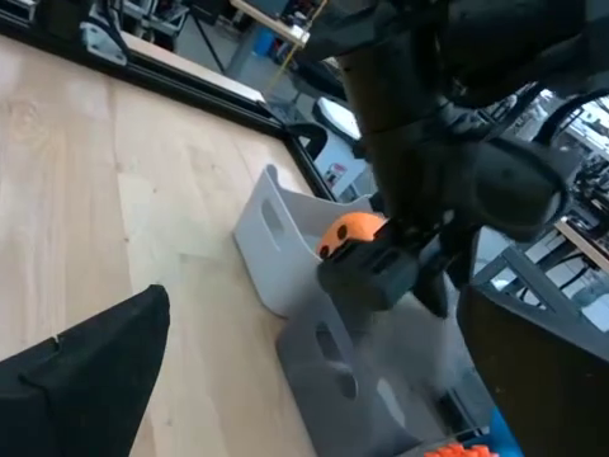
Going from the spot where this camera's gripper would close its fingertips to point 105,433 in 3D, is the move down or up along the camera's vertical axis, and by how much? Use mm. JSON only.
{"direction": "down", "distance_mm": 18}

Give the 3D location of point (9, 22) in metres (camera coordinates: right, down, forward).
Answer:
(-0.337, -0.236, 0.442)

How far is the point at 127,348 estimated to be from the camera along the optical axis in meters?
0.079

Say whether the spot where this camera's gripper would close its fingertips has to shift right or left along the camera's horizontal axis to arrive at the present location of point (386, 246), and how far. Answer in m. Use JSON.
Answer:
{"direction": "right", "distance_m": 0.048}

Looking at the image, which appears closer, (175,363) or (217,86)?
(175,363)

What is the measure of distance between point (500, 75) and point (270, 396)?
0.850ft

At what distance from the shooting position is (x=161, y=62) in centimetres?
60.8

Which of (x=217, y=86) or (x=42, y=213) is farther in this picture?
(x=217, y=86)

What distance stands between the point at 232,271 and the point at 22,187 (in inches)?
7.52

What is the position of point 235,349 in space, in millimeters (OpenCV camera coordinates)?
(-56, 97, 325)

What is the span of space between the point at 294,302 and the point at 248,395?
8.9cm

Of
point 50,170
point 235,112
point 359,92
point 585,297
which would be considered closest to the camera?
point 359,92

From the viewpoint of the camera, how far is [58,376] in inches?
2.31

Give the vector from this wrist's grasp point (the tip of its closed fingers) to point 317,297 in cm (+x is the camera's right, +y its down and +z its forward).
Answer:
(0.7, 3.3, 20.2)

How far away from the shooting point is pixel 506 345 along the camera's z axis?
0.294ft

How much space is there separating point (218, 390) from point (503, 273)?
9.193ft

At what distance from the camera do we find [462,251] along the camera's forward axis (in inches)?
11.71

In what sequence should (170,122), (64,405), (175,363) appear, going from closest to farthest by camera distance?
(64,405)
(175,363)
(170,122)

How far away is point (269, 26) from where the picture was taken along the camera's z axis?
79.66 inches

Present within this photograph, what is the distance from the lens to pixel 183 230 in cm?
39.0

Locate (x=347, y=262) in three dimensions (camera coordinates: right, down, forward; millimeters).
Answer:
(25, 21, 256)

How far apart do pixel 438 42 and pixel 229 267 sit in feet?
0.855

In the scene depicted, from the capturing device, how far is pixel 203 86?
645mm

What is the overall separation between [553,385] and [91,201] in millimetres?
357

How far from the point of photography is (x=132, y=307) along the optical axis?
0.284 feet

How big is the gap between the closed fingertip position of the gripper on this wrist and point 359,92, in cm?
16.3
